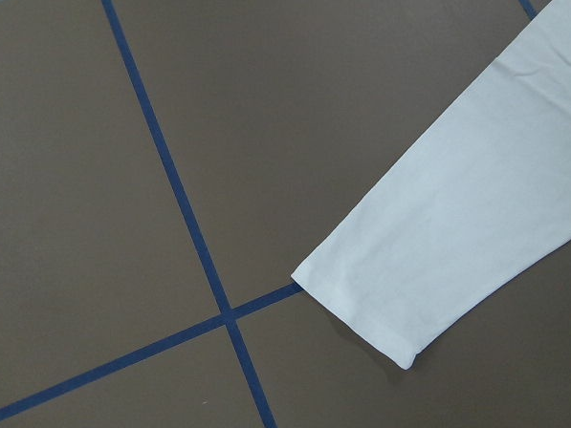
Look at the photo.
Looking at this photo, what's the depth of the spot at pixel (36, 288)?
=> It's roughly 40.9 cm from the lens.
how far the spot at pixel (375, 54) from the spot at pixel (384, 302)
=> Straight line: 24.6 cm.
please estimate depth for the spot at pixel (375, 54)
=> I'd say 44.8 cm.
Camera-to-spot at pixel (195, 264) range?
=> 40.9 cm.
